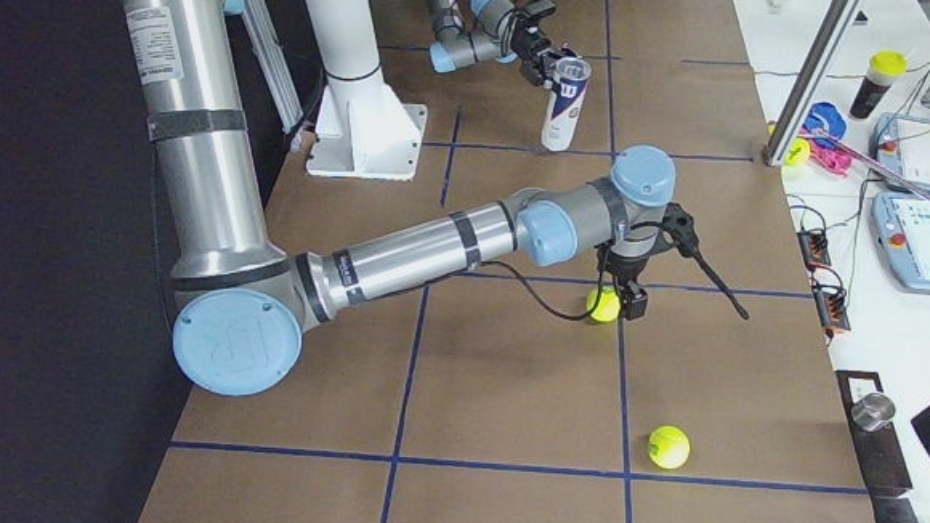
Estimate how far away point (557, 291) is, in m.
1.23
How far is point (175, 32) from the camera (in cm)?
54.1
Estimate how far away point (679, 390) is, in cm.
109.5
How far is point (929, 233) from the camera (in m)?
1.44
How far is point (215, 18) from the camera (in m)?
0.56
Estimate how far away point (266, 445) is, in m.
1.03
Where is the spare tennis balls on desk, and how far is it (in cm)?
(797, 154), 155.1 cm
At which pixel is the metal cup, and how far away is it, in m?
(869, 413), 1.079 m
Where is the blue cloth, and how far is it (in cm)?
(824, 122), 167.2 cm
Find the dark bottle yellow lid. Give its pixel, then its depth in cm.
(885, 64), 156.0 cm
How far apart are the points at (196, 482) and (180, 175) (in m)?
0.64
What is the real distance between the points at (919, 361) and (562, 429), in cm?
79.9
